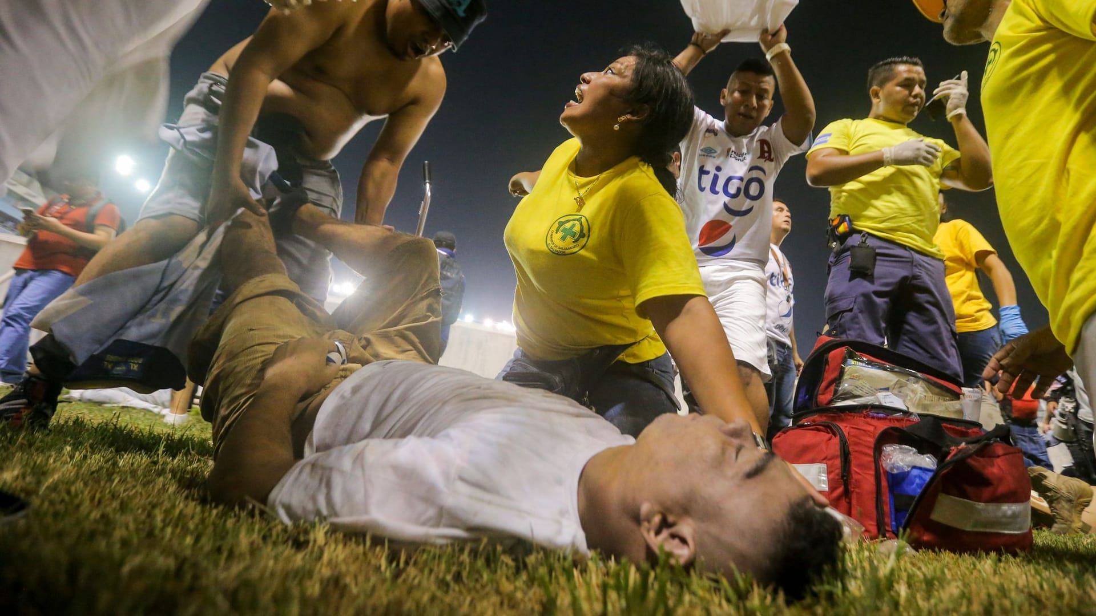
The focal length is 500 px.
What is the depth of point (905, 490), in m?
1.80
